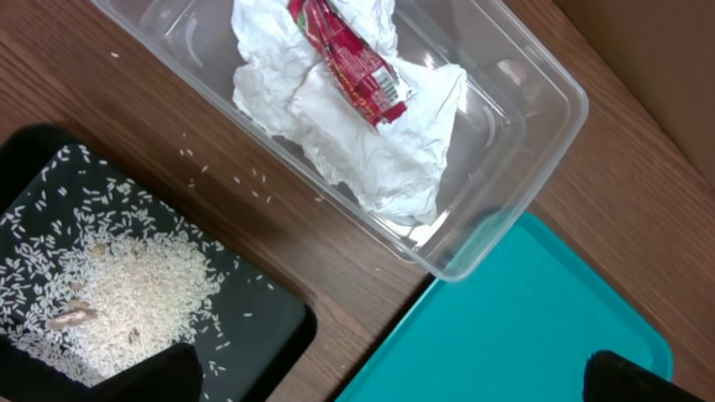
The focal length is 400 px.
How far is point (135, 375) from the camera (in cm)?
7.4
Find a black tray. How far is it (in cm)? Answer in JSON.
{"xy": [271, 335], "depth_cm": 37.4}
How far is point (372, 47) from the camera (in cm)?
34.8
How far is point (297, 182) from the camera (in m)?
0.37
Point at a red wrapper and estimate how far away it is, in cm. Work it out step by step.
Pixel: (372, 87)
Opposite edges: (331, 71), (364, 41)
Apparent span = sqrt((364 - 331)^2 + (71 - 41)^2) = 45 px
Real span ≈ 3.9 cm
Distance from the camera = focal length * real span / apparent span = 400 * 3.9 / 45 = 34.7 cm
